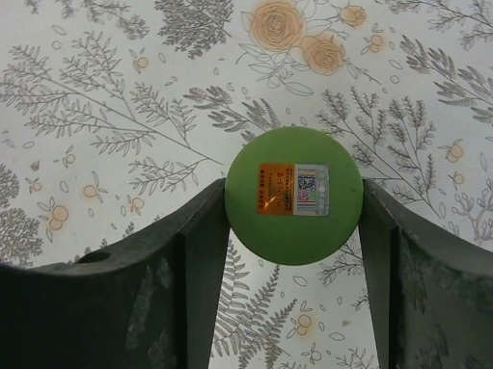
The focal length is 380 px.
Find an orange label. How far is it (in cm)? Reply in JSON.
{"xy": [276, 176], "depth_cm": 13.3}
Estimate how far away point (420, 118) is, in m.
0.278
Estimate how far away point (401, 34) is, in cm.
28.4
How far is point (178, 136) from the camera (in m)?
0.266
